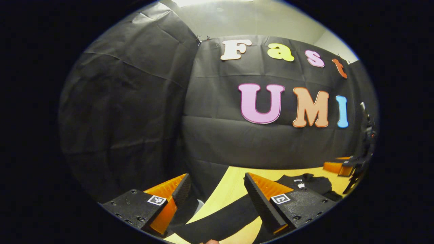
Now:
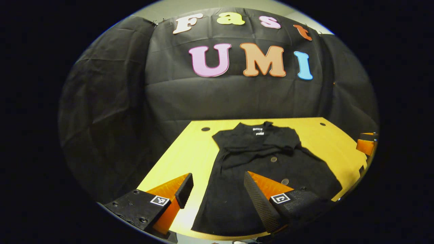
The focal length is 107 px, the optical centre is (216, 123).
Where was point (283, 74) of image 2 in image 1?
[326, 124]
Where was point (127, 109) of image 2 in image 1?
[157, 140]
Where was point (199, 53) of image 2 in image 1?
[250, 92]
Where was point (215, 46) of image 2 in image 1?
[267, 87]
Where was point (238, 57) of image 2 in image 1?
[290, 103]
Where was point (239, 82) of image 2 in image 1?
[286, 133]
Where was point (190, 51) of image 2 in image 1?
[240, 87]
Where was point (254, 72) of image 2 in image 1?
[303, 123]
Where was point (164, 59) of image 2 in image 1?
[209, 91]
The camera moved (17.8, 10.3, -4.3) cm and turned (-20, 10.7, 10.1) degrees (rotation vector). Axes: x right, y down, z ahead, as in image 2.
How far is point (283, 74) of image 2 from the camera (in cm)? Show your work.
In image 1: (326, 124)
Lens distortion: too large to triangulate
Estimated depth ≈ 59.4 cm
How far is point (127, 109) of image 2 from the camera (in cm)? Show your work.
In image 1: (157, 140)
Lens distortion: too large to triangulate
Estimated depth ≈ 53.0 cm
